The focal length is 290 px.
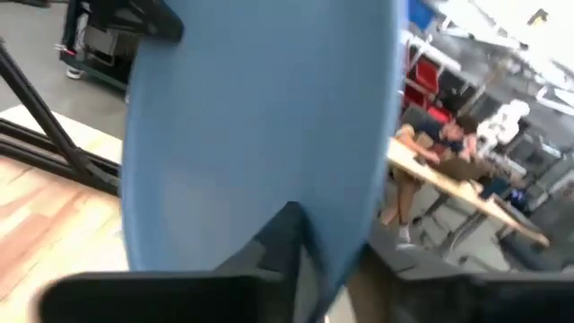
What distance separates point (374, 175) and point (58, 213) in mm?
579

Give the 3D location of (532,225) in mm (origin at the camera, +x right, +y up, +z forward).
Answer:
(2112, -542, 2475)

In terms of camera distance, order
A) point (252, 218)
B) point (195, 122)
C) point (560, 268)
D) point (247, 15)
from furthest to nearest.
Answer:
point (560, 268)
point (195, 122)
point (247, 15)
point (252, 218)

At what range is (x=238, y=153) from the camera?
0.478 feet

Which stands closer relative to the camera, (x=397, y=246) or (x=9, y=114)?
(x=397, y=246)

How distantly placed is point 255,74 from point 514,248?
3351mm

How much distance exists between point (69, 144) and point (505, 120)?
11.762 feet

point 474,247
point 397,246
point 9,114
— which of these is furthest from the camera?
point 474,247

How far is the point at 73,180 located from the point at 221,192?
0.542 meters

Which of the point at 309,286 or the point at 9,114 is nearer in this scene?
the point at 309,286

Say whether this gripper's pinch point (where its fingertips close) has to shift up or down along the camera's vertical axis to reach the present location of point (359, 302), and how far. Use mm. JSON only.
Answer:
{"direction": "down", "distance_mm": 20}

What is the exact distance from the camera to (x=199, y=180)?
171mm

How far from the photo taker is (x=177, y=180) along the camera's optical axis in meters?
0.192

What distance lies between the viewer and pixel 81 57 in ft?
7.670

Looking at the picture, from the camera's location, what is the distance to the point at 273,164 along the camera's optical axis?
0.122 metres

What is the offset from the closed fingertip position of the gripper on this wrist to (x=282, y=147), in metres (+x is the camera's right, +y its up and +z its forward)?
(-0.013, 0.025, 0.009)

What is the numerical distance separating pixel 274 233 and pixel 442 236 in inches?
149.49

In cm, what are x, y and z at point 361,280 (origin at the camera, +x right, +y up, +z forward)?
(1.9, -3.1, 7.5)

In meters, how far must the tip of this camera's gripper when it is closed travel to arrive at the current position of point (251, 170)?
0.040

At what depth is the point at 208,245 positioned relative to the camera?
15.2 centimetres

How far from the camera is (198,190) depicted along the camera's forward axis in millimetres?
170

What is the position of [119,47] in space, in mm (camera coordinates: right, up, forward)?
(-1342, 921, 2273)

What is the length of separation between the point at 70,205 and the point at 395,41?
23.67 inches

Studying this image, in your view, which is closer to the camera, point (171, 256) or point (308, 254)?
point (308, 254)

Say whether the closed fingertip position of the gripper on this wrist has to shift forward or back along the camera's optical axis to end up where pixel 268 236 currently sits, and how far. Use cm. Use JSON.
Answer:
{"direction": "back", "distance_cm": 3.5}

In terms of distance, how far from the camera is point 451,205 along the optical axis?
342.6cm

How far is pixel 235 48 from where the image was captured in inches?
6.34
